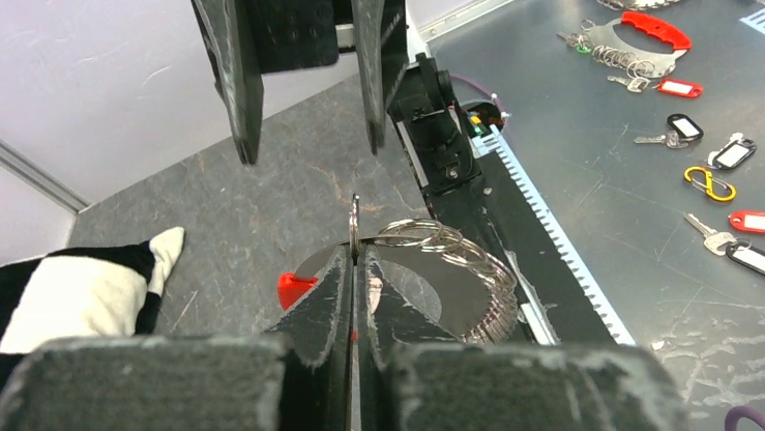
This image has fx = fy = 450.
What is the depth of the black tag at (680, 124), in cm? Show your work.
Actual size ≈ 4.2 cm
Edge pixels: (671, 115), (696, 140)
Apparent size = √((696 − 671)² + (140 − 115)²) = 35 px
Distance from the camera = focal length × actual size ÷ apparent size = 450 × 4.2 ÷ 35 = 54.0 cm
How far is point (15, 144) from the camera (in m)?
0.875
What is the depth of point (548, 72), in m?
0.661
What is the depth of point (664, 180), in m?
0.490
